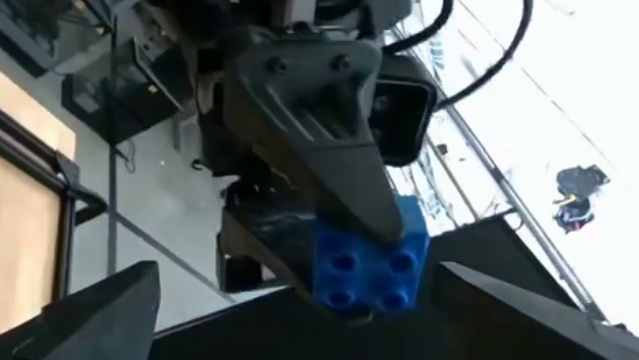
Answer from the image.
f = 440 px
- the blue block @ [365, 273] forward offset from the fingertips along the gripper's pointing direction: 20 mm
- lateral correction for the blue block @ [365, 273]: 23 mm right
